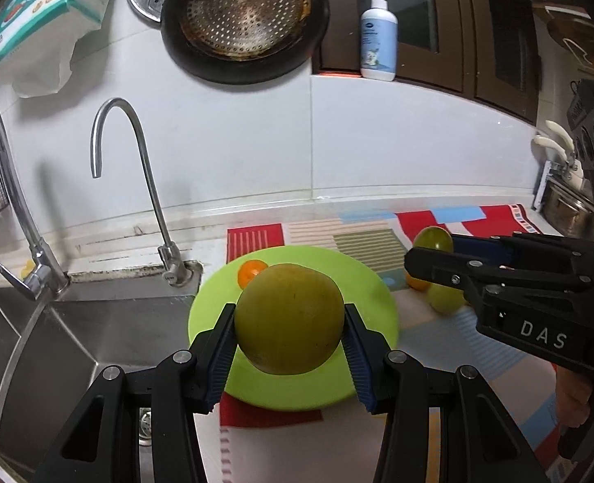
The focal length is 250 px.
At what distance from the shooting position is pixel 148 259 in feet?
1.20

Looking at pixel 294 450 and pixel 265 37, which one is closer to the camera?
pixel 294 450

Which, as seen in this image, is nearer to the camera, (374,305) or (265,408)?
(265,408)

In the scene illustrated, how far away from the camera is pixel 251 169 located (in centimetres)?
37.4

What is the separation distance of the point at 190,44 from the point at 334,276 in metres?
0.35

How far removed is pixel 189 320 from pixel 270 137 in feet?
0.90

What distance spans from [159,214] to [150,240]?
13.1cm

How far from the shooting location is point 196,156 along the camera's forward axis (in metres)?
0.34

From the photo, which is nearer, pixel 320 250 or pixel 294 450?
pixel 294 450

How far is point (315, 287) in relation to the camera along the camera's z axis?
0.10 meters

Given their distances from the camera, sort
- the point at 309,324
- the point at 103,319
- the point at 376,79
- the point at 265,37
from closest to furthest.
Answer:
the point at 309,324, the point at 265,37, the point at 103,319, the point at 376,79

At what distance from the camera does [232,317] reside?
10.4cm

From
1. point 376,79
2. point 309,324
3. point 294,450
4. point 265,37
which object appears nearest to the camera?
point 309,324

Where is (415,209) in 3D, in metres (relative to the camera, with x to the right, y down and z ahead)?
(0.230, -0.061, 0.445)

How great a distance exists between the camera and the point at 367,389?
0.07m

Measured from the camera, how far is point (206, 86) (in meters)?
0.29

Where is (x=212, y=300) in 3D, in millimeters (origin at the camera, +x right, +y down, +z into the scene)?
(-94, 66, 266)

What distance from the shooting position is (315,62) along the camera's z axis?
0.35m

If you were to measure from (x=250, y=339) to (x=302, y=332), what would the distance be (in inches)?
0.83

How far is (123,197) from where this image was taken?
0.35 meters

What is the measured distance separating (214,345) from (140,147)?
0.832 ft

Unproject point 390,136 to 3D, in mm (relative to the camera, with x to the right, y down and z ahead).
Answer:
(159, -177, 378)

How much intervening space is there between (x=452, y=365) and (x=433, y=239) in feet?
0.53
